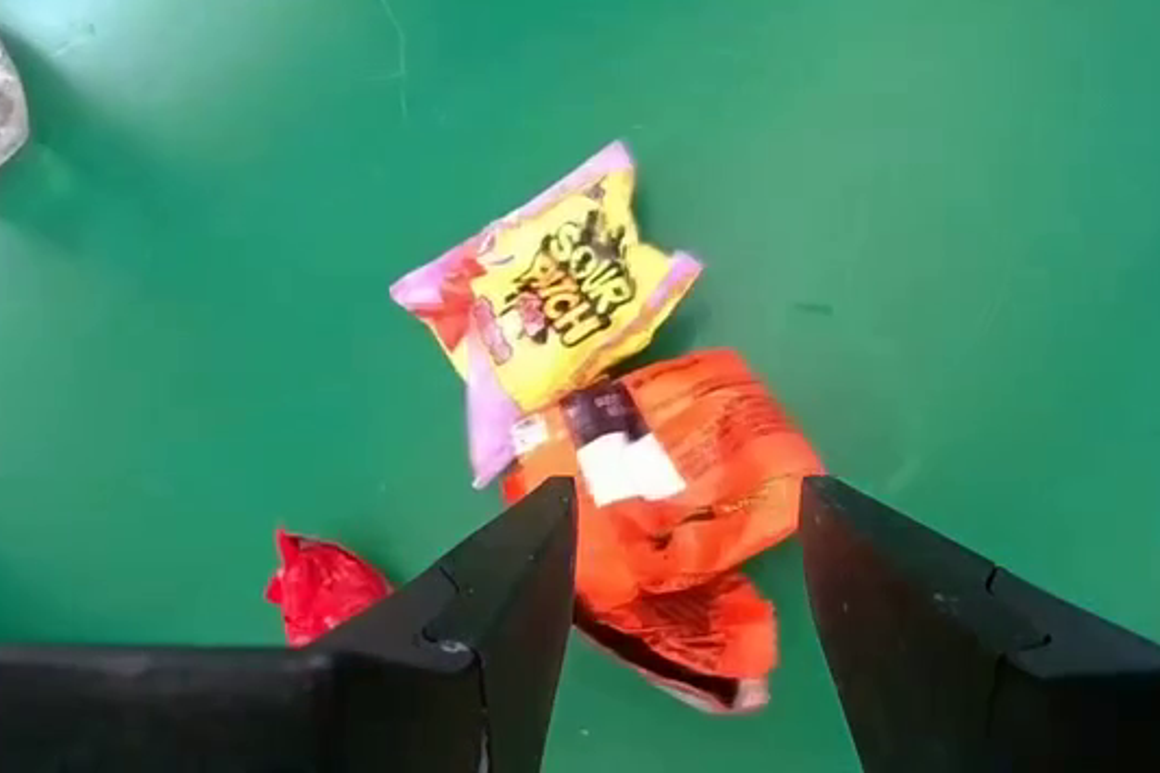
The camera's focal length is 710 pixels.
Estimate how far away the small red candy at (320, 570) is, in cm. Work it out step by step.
Real size ≈ 2.5 cm
Opposite edges: (270, 600), (353, 551)
Size in pixels = sqrt((353 - 270)^2 + (600 - 551)^2) = 96 px
Distance from the camera = focal length * real size / size in pixels = 710 * 2.5 / 96 = 18.5 cm
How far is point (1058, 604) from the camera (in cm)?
6.6
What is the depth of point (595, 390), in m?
0.16
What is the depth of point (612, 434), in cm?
14.8
